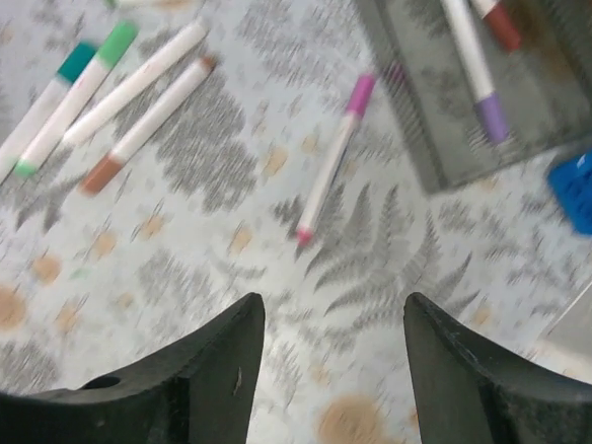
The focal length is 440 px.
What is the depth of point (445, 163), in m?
0.312
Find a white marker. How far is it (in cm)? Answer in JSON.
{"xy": [359, 98], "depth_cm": 30.0}
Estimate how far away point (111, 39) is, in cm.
29.2
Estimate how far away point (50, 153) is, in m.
0.296
